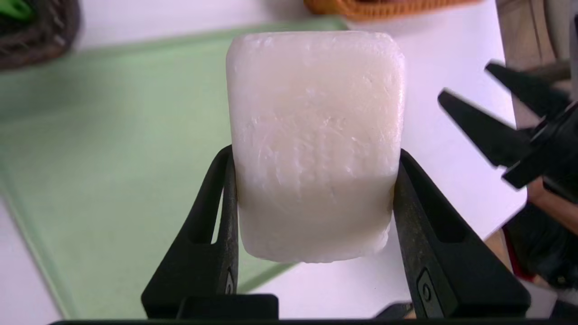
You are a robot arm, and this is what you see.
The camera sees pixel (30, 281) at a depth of 9.3in.
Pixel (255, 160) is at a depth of 3.9in.
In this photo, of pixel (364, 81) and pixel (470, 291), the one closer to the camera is pixel (470, 291).
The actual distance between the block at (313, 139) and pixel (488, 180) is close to 23.5in.
